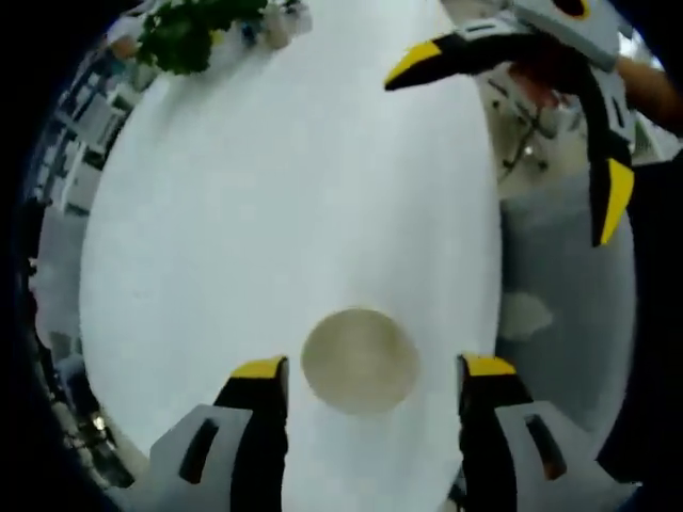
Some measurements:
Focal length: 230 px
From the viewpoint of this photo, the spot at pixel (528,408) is 50 mm away.
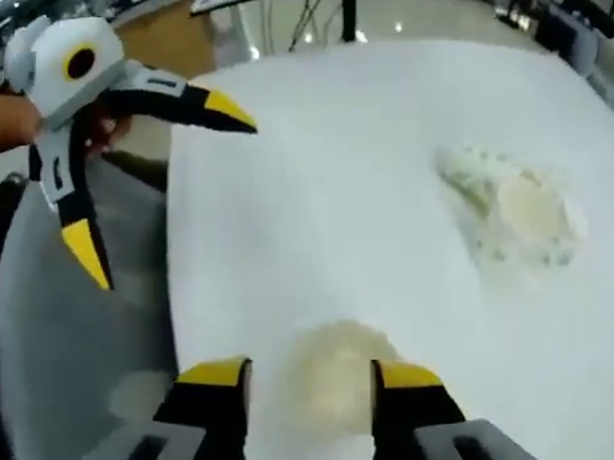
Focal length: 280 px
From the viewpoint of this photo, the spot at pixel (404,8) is 2573 mm away.
